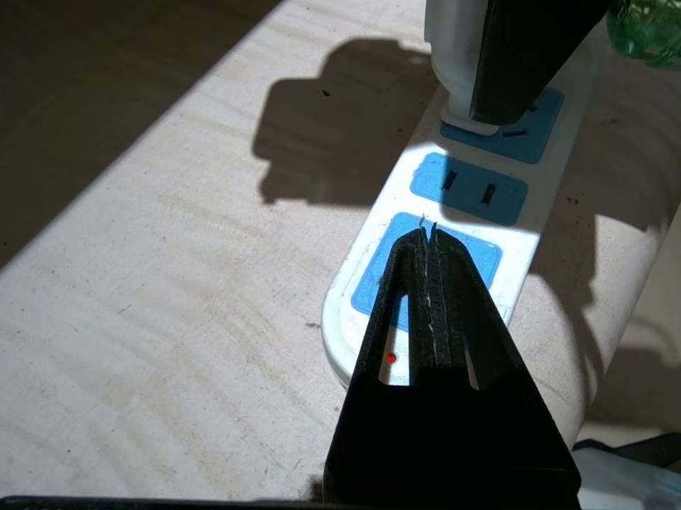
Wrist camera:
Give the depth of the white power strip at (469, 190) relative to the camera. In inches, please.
Approximately 6.1in
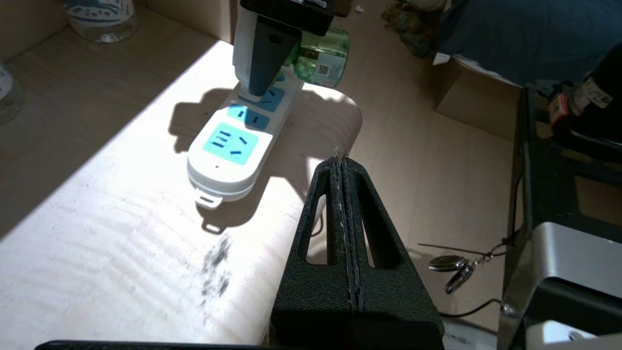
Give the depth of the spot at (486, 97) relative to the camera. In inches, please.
Approximately 51.6in
